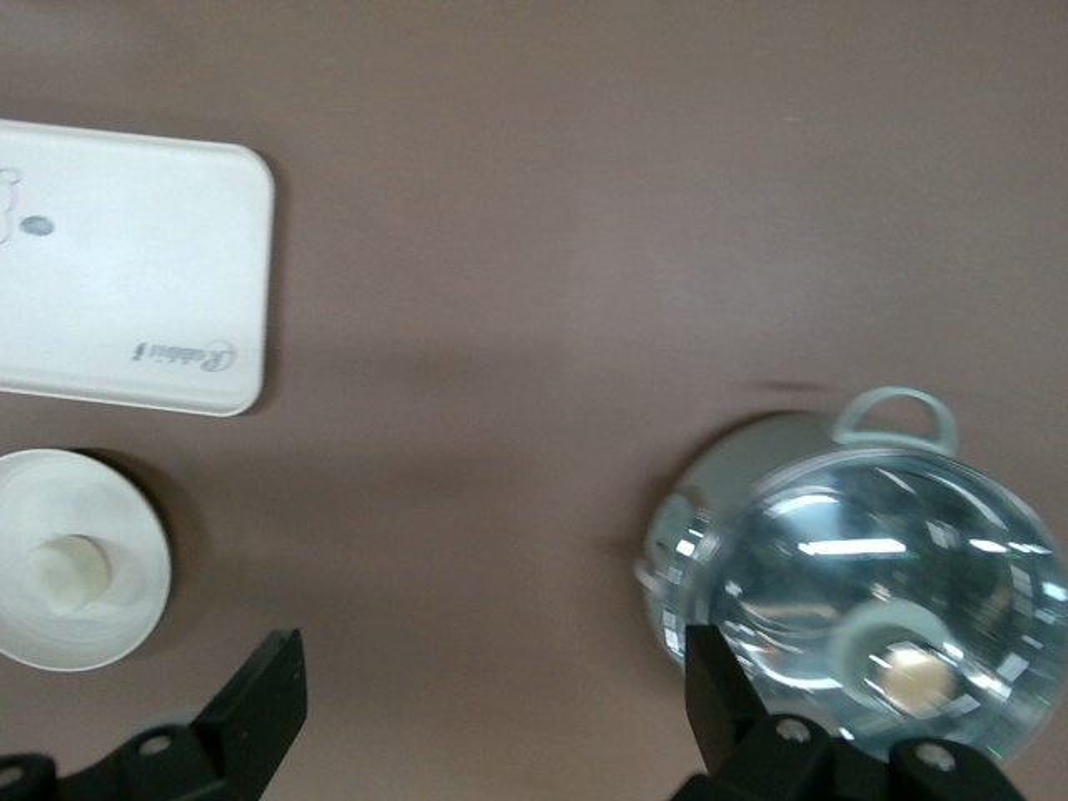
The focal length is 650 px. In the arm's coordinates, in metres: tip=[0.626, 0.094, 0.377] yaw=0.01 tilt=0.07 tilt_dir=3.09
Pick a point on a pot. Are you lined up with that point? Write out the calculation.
Pot: pixel (940, 566)
Going straight down, the gripper lands at: (553, 424)
Offset right in the picture ≈ 0.283 m
Offset up in the picture ≈ -0.096 m
Picture right, in the arm's axes = (cos(yaw), sin(yaw)) = (cos(0.01), sin(0.01)) = (1.000, 0.010)
Picture up, in the arm's axes = (-sin(yaw), cos(yaw)) = (-0.010, 1.000)
Move = offset right × picture right + offset up × picture up = 0.283 × (1.000, 0.010) + (-0.096) × (-0.010, 1.000) = (0.284, -0.093) m
New position = tip + move = (0.626, 0.094) + (0.284, -0.093) = (0.910, 0.001) m
Length of the move = √(0.284² + (-0.093)²) = 0.299 m
Lined up (within 0.02 m)? 0.299 ≥ 0.02, so no
